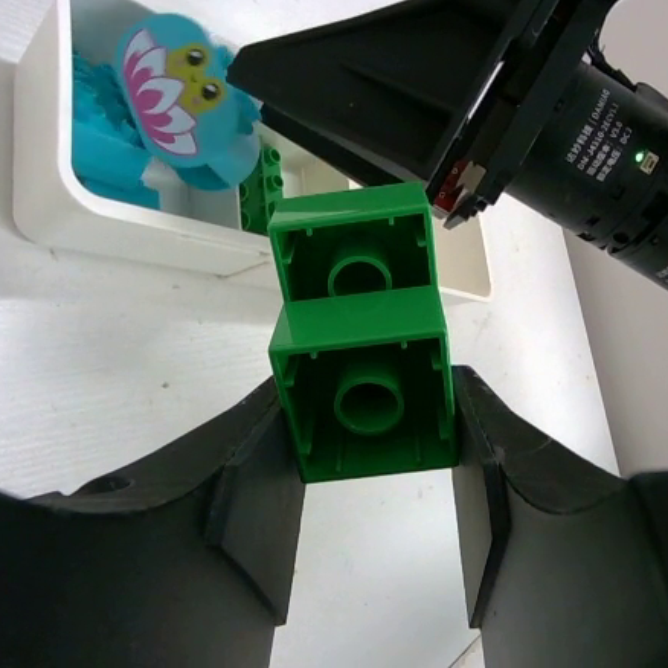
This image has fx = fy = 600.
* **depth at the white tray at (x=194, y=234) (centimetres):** 23.0
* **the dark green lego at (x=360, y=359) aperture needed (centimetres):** 3.3
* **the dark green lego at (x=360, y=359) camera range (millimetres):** 124
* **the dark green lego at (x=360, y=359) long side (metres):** 0.060
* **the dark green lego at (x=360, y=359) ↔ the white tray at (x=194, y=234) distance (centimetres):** 13.5
